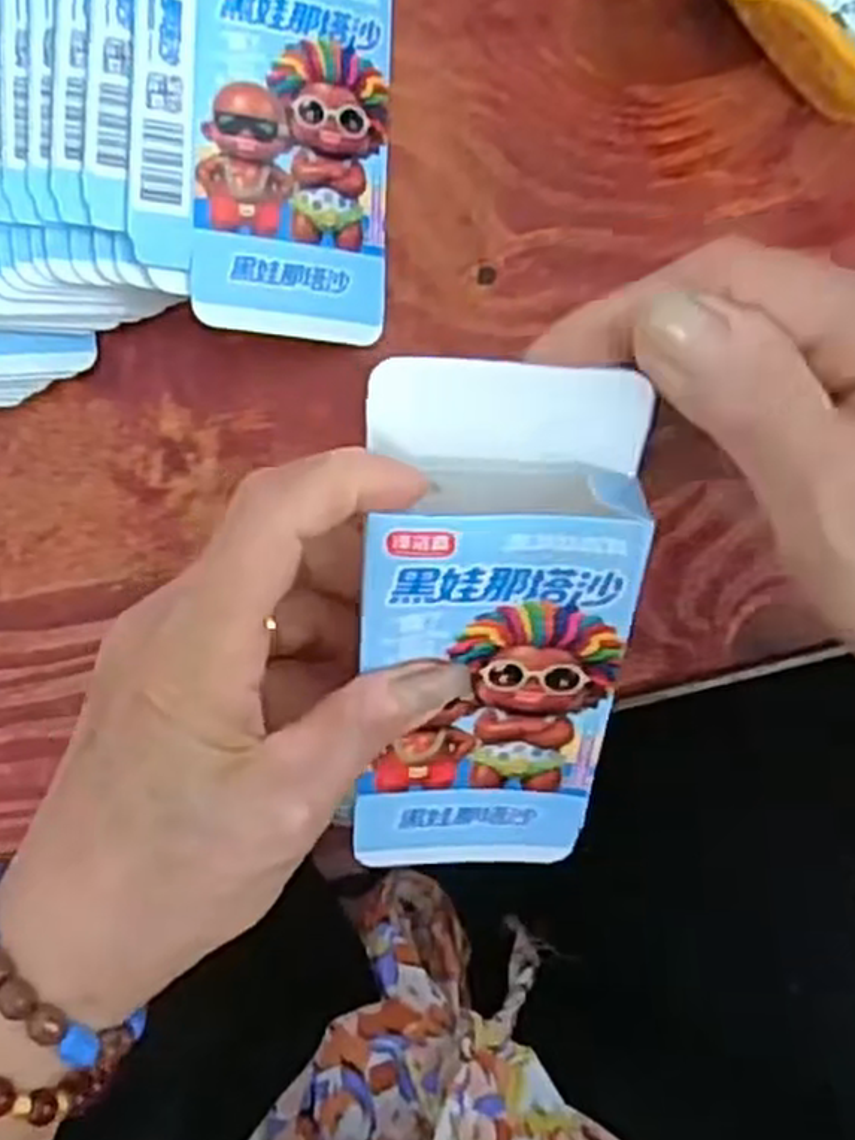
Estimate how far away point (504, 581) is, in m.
0.254
